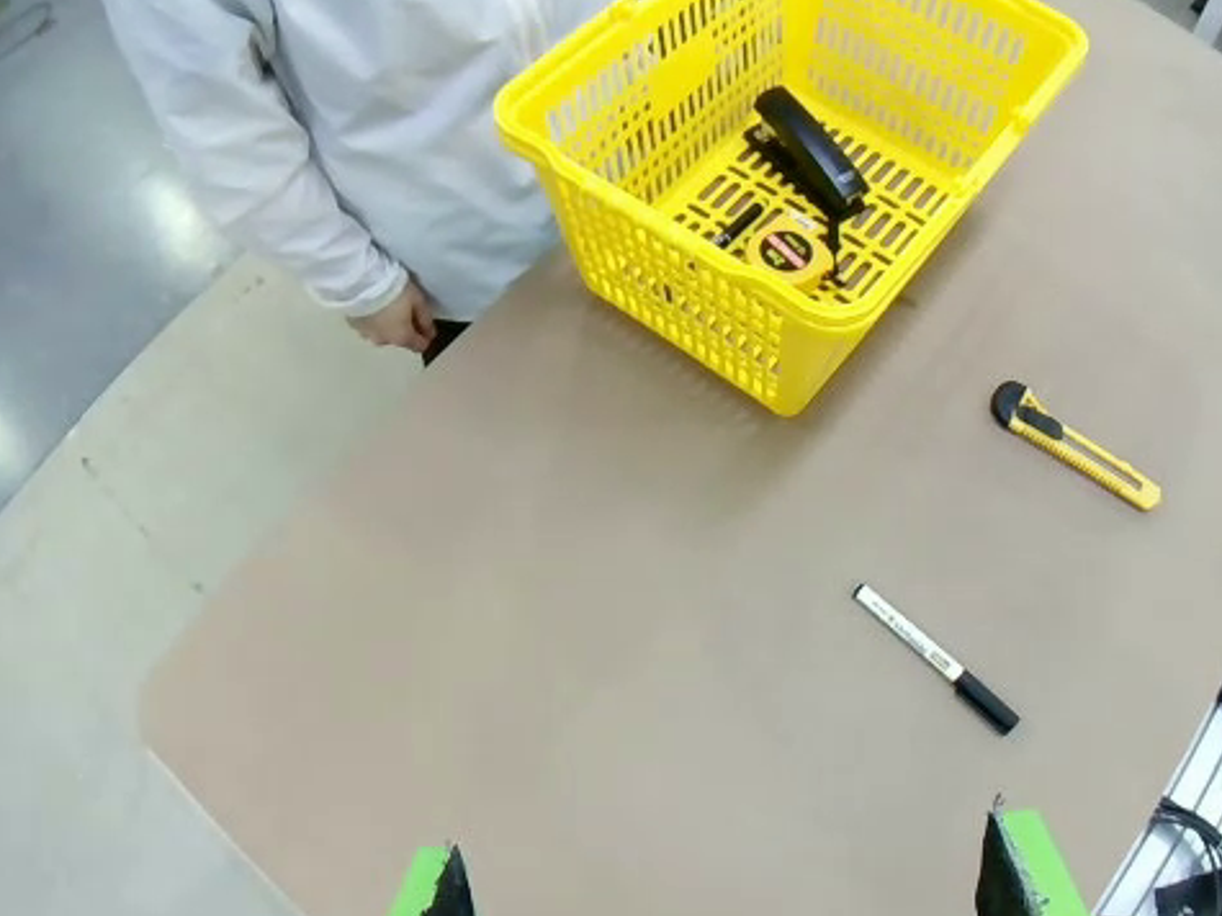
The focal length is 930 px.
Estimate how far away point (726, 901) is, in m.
0.543
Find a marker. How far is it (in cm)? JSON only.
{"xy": [919, 641], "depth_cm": 58.4}
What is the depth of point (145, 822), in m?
1.385
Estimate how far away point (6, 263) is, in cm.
178.6
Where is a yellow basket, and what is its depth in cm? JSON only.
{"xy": [911, 50], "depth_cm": 62.5}
